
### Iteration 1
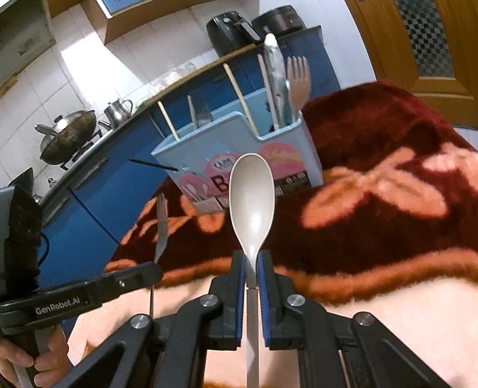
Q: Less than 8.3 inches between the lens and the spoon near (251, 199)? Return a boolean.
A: True
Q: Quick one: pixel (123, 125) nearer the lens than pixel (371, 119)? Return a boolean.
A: False
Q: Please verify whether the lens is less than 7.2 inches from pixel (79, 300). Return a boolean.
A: True
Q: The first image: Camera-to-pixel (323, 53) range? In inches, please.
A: Roughly 47.7 inches.
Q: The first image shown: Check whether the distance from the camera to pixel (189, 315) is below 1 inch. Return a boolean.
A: False

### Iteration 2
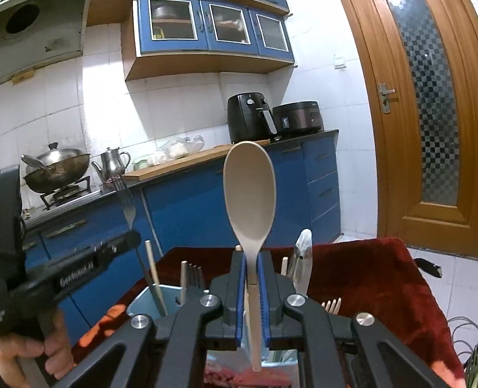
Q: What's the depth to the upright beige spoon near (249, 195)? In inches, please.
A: Roughly 5.2 inches.
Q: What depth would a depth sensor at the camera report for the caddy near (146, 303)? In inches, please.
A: Roughly 9.3 inches.
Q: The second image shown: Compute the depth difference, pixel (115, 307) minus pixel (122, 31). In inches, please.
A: Roughly -21.5 inches.
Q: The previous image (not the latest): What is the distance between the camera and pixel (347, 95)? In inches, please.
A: Roughly 15.7 inches.
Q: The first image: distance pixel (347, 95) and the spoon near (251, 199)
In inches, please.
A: Roughly 15.8 inches.
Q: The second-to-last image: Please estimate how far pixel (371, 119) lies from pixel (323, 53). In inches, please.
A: Roughly 50.9 inches.
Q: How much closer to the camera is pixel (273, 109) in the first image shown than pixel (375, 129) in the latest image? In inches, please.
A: 35.1 inches.
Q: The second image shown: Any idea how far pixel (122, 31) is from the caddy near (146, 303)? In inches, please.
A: Roughly 54.5 inches.
